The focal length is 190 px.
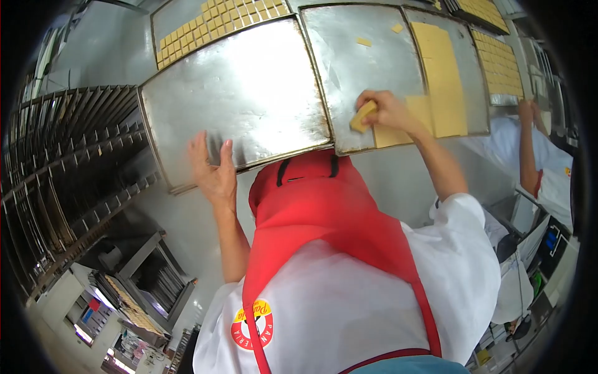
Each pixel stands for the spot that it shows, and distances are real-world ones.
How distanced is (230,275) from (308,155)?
0.437 meters

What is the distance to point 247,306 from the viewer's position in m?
0.209

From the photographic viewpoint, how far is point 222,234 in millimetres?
354

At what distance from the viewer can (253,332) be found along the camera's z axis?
176mm

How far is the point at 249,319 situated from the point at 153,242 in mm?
1902

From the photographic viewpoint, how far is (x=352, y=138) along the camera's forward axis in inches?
19.09

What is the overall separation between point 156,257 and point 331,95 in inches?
77.71

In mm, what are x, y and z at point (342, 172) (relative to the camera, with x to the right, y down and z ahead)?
(160, -67, 597)

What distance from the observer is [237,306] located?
8.61 inches

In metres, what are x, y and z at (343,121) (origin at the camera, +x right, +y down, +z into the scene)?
(0.133, -0.187, 0.468)

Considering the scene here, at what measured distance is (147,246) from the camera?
143.2 cm

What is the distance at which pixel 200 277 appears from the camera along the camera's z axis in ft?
6.318

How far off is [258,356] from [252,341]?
21mm

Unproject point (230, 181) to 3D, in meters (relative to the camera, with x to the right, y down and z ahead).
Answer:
(-0.111, -0.021, 0.328)

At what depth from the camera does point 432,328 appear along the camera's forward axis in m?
0.119

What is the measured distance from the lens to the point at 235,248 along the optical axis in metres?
0.357
